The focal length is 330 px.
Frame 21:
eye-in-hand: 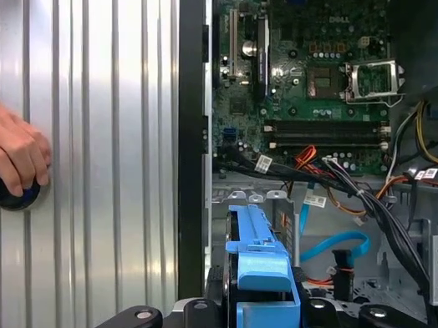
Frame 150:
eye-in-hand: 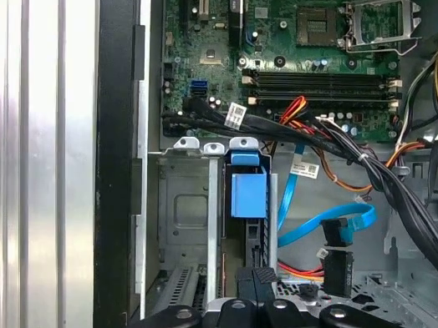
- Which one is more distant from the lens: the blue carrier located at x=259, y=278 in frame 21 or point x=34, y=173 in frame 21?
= point x=34, y=173 in frame 21
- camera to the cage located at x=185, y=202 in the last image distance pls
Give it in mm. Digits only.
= 354
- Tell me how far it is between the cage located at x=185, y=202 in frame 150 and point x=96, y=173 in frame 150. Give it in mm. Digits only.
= 177
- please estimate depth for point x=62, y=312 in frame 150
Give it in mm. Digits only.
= 365
